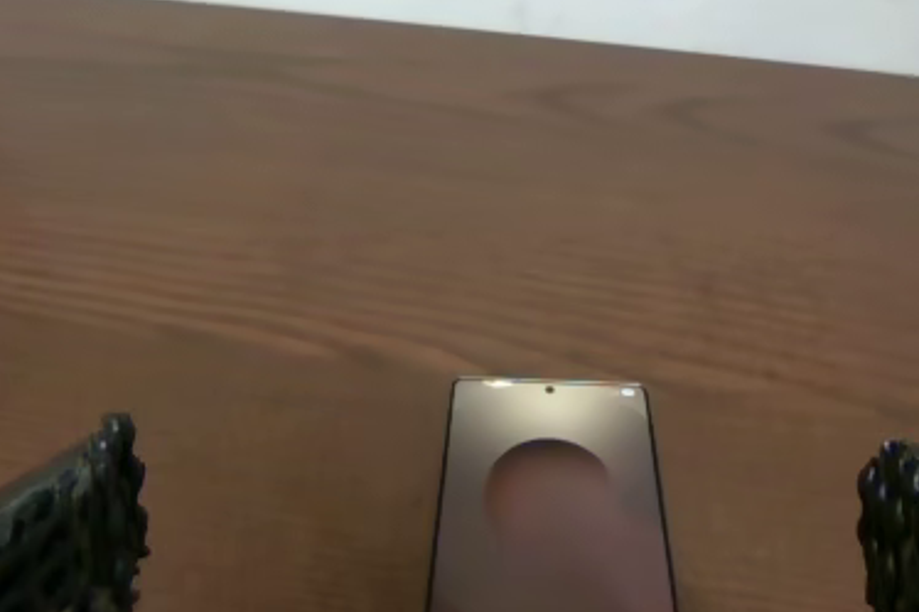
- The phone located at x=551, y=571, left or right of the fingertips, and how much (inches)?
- right: 0.3 inches
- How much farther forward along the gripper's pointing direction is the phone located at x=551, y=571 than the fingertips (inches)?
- 4.2 inches
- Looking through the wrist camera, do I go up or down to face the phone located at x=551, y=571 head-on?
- down
